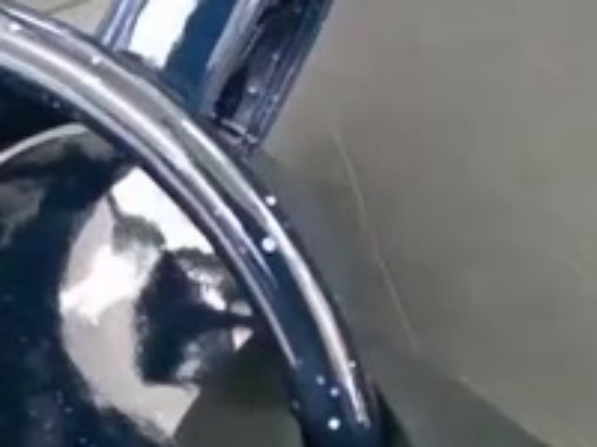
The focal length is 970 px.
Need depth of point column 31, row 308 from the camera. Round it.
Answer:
14 centimetres
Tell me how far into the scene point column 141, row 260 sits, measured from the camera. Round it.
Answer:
14 centimetres
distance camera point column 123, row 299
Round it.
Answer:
14 centimetres
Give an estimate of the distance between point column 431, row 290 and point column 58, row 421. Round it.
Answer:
11 centimetres
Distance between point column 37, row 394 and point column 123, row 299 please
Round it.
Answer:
2 centimetres
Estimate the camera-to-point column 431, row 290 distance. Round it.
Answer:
23 centimetres
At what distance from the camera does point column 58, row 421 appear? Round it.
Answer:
14 centimetres
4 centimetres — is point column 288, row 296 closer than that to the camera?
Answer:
no
